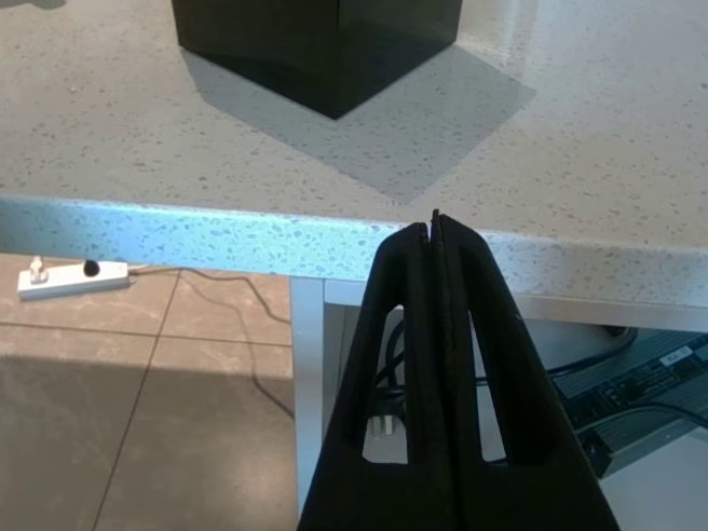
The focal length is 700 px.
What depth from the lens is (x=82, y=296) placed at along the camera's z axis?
4.434ft

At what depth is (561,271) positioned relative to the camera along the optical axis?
0.35 metres

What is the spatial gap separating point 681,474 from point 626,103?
1.384ft

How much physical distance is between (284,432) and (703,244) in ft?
2.98

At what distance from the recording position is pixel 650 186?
0.37m

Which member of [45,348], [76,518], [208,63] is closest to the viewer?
[208,63]

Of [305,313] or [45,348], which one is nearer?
[305,313]

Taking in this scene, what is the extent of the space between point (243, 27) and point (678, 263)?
26.9 cm

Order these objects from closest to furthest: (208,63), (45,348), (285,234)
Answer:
1. (285,234)
2. (208,63)
3. (45,348)

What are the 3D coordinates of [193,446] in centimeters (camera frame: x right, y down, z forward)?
(-25.9, 29.5, 113.2)

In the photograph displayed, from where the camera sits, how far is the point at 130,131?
1.250 ft

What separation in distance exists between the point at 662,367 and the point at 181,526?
0.73 m

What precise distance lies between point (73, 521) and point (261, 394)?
345 millimetres

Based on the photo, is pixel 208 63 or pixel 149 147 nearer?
pixel 149 147

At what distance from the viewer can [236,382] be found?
121.7 centimetres

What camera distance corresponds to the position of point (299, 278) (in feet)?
1.18

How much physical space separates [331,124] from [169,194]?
103mm

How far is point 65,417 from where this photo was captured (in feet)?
3.83

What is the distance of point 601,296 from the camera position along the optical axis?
0.36 m

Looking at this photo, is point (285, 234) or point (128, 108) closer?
point (285, 234)

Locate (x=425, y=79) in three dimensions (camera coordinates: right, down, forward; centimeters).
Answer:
(4.5, -11.5, 43.2)

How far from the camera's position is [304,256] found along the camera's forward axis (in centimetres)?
34.7

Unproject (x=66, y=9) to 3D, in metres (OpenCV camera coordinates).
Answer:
(-0.195, -0.174, 0.478)
